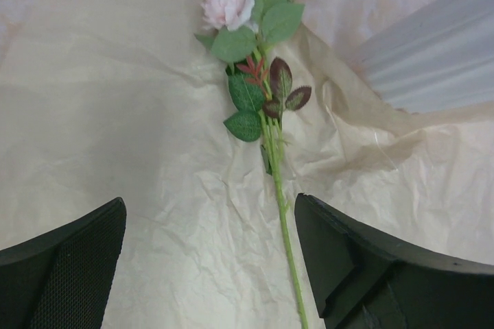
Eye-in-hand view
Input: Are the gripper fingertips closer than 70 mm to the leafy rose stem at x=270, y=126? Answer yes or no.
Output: No
